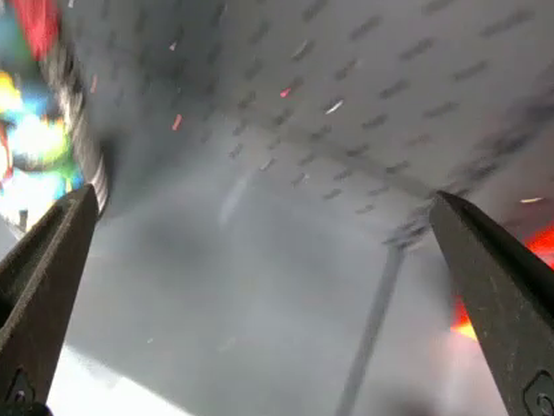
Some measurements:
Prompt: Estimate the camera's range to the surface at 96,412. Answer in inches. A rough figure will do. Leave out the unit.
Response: 10

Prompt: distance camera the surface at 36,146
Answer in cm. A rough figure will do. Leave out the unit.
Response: 20

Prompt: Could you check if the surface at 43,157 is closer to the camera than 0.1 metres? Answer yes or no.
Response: No

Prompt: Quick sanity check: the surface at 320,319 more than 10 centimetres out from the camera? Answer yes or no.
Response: Yes

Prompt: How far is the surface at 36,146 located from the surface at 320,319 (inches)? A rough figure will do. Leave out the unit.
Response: 8

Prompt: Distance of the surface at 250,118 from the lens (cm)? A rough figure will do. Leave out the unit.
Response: 29

